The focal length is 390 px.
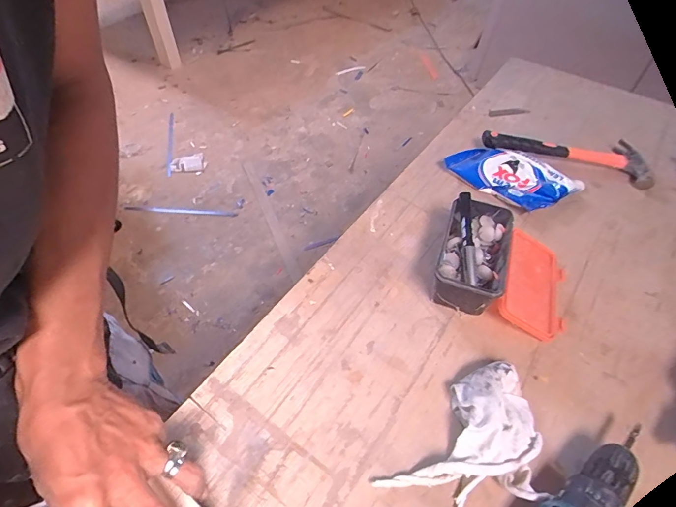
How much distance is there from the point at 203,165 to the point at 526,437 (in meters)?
1.753

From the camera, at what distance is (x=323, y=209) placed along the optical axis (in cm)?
165.9

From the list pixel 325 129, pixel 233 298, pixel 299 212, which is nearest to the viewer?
pixel 233 298

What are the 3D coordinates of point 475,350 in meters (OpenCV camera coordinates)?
(0.158, 0.112, 0.451)

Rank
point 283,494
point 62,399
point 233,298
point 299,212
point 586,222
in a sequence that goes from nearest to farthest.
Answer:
point 62,399 < point 283,494 < point 586,222 < point 233,298 < point 299,212

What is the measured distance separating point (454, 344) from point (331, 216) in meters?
1.207

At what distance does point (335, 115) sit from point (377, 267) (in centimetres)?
172.7

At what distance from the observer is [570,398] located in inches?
16.44

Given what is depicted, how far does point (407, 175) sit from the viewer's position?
0.637 meters

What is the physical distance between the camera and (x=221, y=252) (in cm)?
152.1

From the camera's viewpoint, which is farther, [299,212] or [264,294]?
[299,212]

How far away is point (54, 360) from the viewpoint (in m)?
0.296

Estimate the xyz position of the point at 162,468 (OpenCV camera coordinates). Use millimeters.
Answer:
(-139, 170, 311)

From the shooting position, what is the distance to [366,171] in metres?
1.786

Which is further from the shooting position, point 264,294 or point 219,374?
point 264,294

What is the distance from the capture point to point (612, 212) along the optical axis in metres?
0.589

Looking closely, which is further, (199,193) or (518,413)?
(199,193)

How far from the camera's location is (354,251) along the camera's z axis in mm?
544

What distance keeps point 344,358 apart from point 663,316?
39.7cm

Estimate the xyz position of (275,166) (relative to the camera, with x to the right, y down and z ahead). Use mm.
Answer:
(-286, -397, 1792)

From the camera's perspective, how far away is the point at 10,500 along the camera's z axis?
0.990 ft

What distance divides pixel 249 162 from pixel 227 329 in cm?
83.8

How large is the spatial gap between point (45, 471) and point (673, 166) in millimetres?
877
